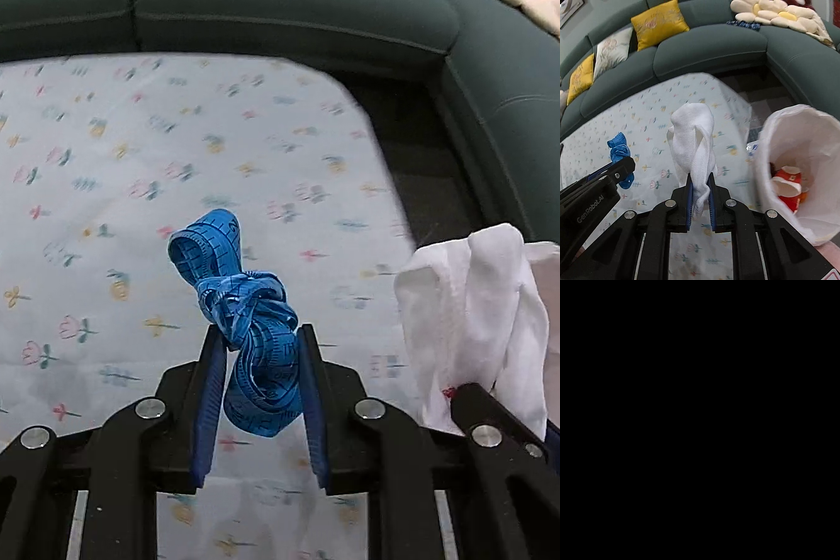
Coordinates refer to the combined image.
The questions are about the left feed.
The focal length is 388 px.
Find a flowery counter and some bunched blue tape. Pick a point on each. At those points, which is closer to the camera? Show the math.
Flowery counter: at (7, 216), depth ≈ 23.3 cm
Bunched blue tape: at (252, 330), depth ≈ 11.0 cm
Compare the depths: 11.0 < 23.3
Closer to the camera: bunched blue tape
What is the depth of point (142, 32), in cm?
63.5
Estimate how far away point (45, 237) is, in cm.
23.2
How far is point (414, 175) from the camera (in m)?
0.947
